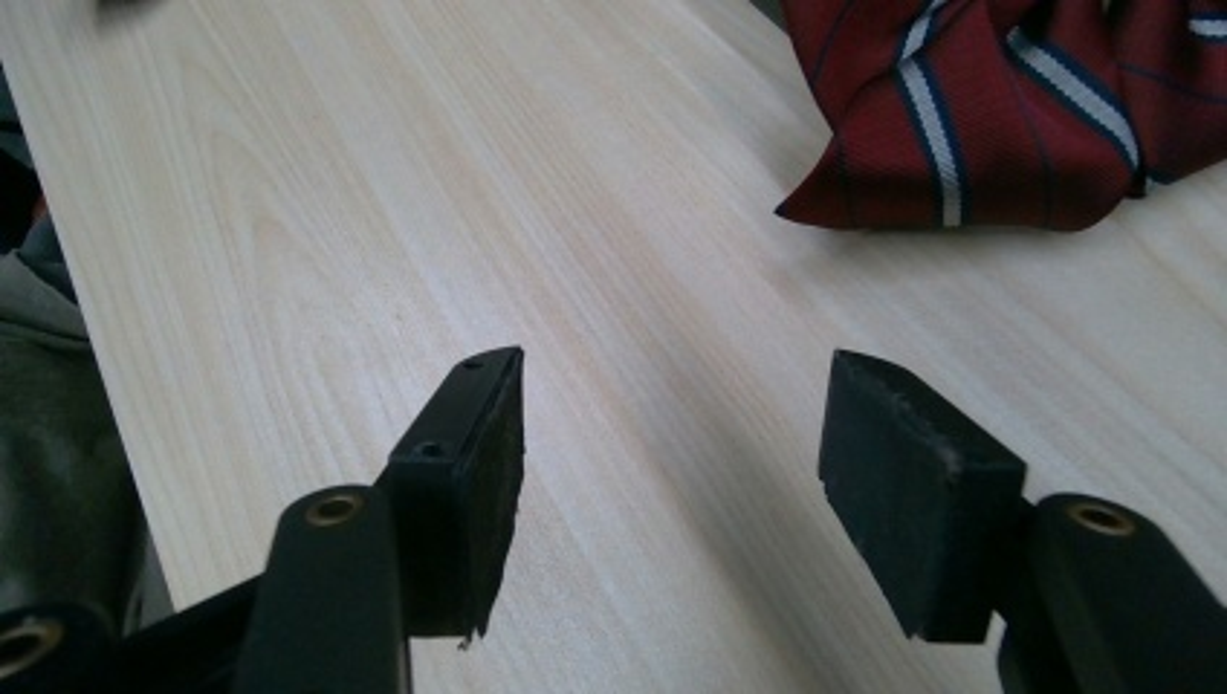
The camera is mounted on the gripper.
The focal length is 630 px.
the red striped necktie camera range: 130 mm
